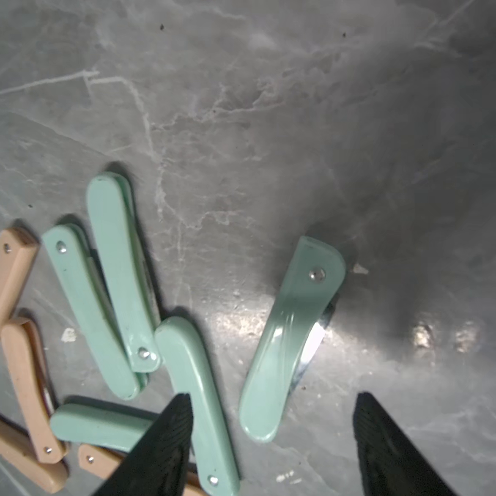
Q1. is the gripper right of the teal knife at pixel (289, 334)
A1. nope

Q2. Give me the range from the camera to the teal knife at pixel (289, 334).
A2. 125 mm, roughly.

